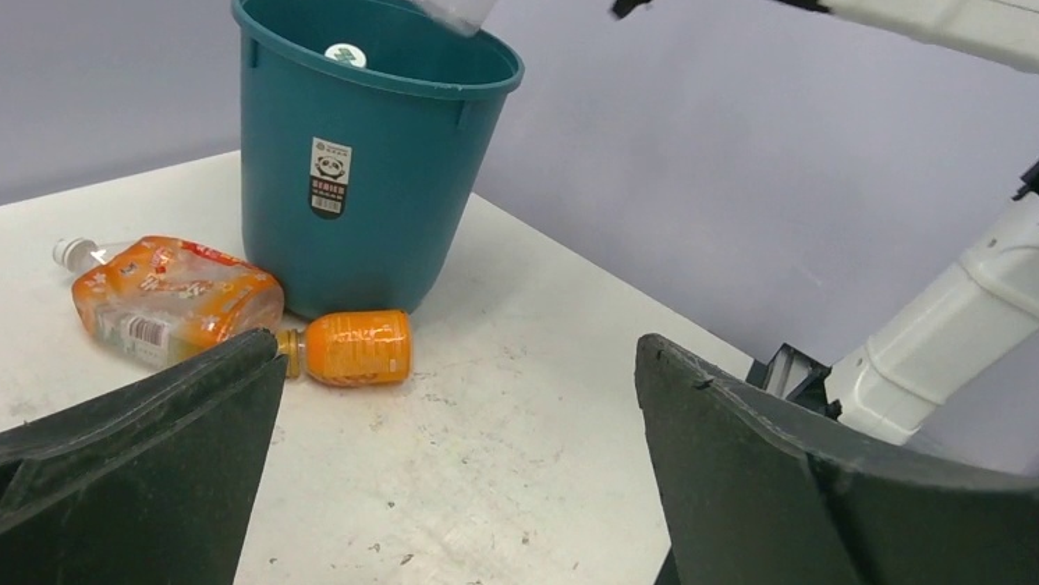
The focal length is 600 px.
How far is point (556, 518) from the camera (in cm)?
49.5
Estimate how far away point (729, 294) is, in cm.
80.3
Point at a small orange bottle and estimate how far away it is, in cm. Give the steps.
Position in the image: (354, 347)
Opposite edges: (343, 314), (346, 385)
Size in pixels = √((346 - 343)² + (385 - 314)²) = 71 px
Actual size ≈ 6.1 cm
Depth = focal length · actual size / size in pixels = 600 · 6.1 / 71 = 51.5 cm
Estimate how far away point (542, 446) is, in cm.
55.3
